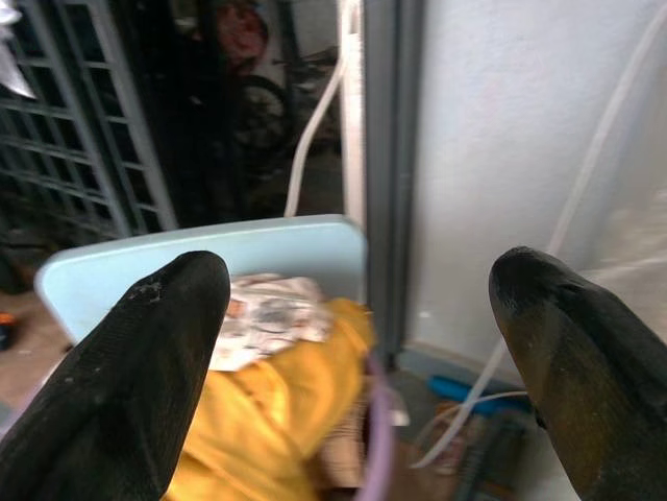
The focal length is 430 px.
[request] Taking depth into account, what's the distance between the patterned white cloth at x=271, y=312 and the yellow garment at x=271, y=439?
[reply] 8.6 cm
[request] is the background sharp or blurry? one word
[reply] blurry
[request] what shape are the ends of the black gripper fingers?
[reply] they have rounded ends.
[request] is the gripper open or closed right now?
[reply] it's open, with a wide gap between the two black fingers.
